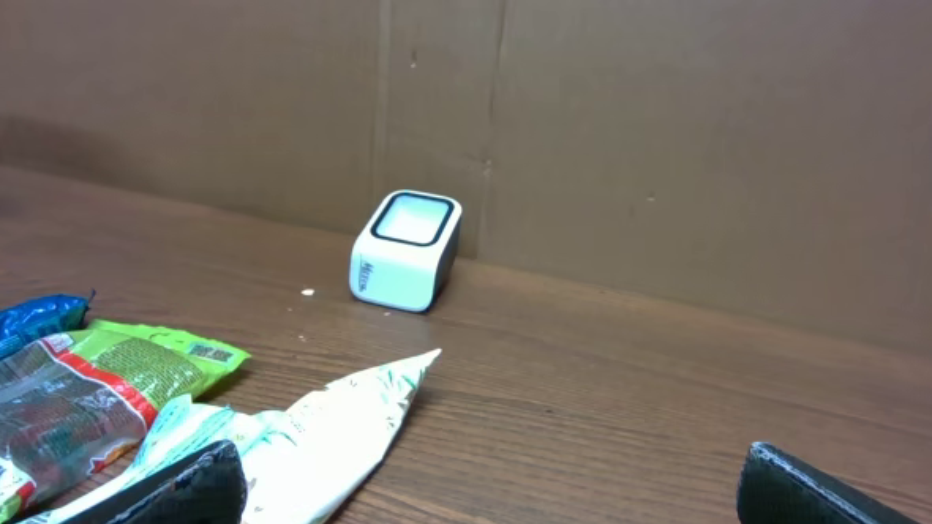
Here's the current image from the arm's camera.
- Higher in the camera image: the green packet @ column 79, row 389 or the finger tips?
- The green packet @ column 79, row 389
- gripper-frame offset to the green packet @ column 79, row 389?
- 0.256m left / 0.121m down / 0.186m forward
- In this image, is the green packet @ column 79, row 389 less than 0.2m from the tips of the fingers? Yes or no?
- No
